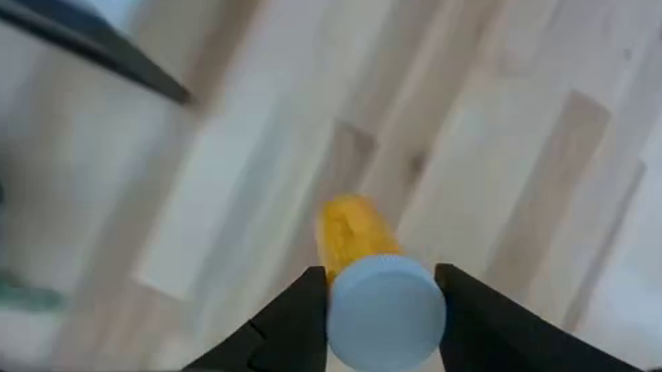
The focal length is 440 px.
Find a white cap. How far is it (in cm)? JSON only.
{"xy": [385, 312], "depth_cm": 9.0}
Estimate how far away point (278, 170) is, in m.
0.354
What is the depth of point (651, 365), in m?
0.417
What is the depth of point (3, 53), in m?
0.320
